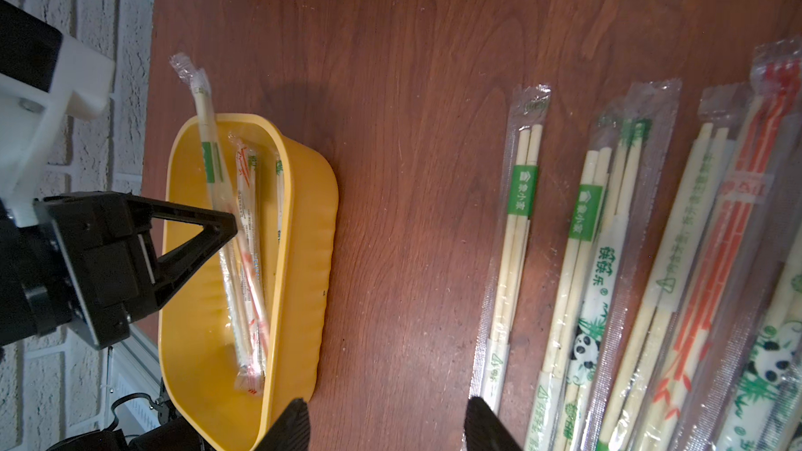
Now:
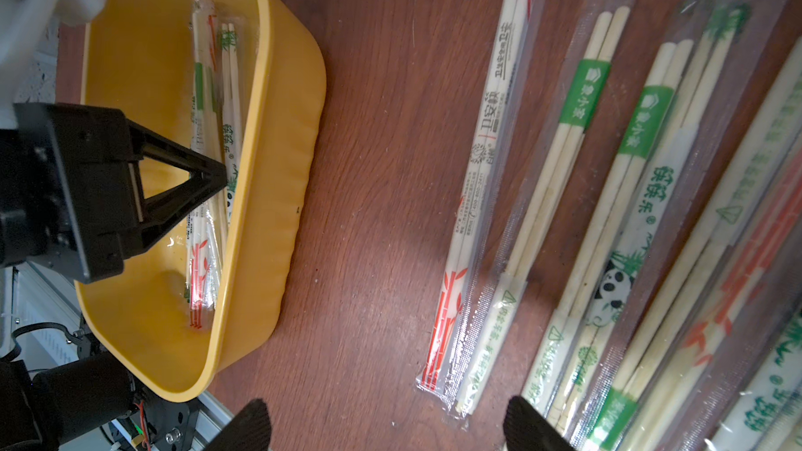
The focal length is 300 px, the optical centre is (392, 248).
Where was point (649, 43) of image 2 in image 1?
[579, 150]
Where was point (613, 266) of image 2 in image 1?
[581, 331]
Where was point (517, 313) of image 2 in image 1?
[507, 374]
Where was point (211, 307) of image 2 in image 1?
[262, 374]
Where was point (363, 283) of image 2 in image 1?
[381, 351]
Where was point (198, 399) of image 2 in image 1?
out of view
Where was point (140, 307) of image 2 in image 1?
[207, 379]
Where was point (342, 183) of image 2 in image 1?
[357, 268]
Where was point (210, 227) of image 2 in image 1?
[258, 311]
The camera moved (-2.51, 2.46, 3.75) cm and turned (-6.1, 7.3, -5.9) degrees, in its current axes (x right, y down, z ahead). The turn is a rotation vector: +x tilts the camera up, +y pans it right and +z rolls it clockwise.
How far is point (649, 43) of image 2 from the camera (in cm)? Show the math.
Match in image 1: (579, 150)
Lens distortion: small, but non-square pixels can throw off triangulation
Estimated depth ≈ 12.6 cm
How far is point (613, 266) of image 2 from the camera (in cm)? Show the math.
Match in image 1: (581, 331)
Lens distortion: small
With the camera's turn undone = (581, 331) rotated by (6.1, -7.3, 5.9) degrees = (521, 309)
Shift in x = 521 - 613 = -92 px
Pixels from centre = 521 - 392 = 129 px
Depth = (focal length · move right - pixels from centre · move ahead) / shift = (300 · (-2.51) - 129 · 3.75) / (-92) = (-753 - 483.75) / (-92) = -1236.75 / (-92) = 13.4 cm
